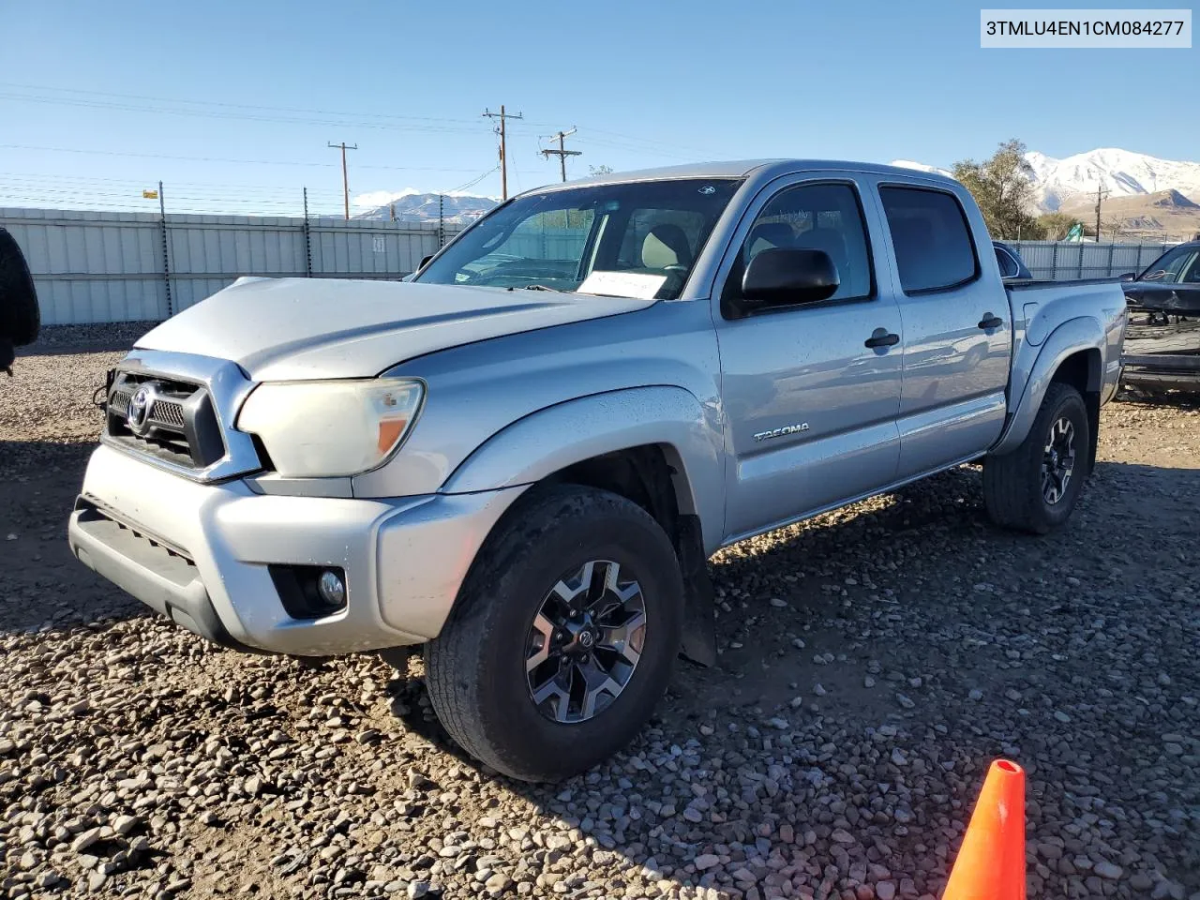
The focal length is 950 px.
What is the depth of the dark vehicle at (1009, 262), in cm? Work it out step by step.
Edges: (995, 241), (1019, 279)
True size ≈ 31.7 cm
Size in pixels = √((1019 - 995)² + (279 - 241)²) = 45 px
Distance = focal length × true size / size in pixels = 950 × 31.7 / 45 = 669.2 cm
